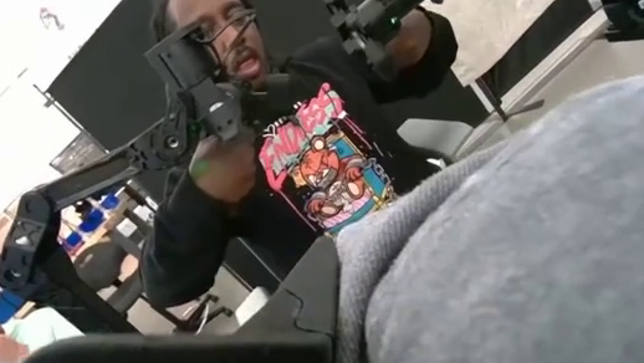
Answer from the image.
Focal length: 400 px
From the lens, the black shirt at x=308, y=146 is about 0.76 m away.
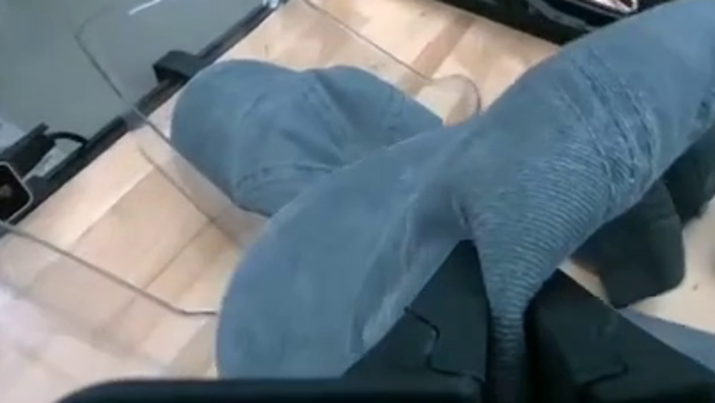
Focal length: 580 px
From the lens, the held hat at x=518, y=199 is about 0.09 m away.
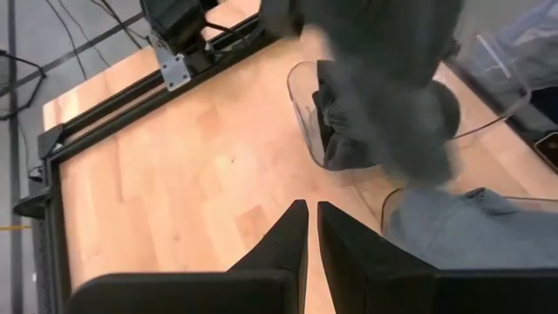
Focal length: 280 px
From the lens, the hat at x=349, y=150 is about 0.34 m away.
